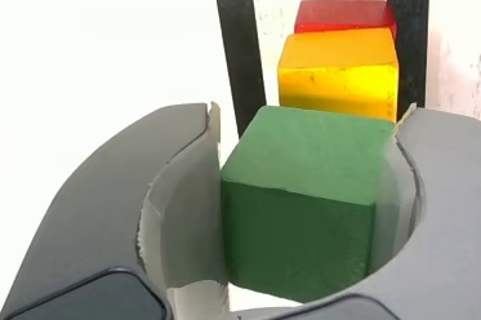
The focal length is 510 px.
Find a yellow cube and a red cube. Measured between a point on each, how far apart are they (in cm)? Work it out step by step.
Yellow cube: at (339, 72), depth: about 16.6 cm
Red cube: at (344, 14), depth: about 21.3 cm
Difference across the image: about 3.5 cm
Depth difference = 21.3 - 16.6 = 4.7 cm
Total distance = sqrt(difference across the image^2 + depth difference^2) = sqrt(3.5^2 + 4.7^2) = 5.9 cm
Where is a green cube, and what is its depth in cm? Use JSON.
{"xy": [302, 199], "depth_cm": 11.7}
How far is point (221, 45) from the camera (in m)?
0.258
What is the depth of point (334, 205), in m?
0.114
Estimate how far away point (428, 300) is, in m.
0.062
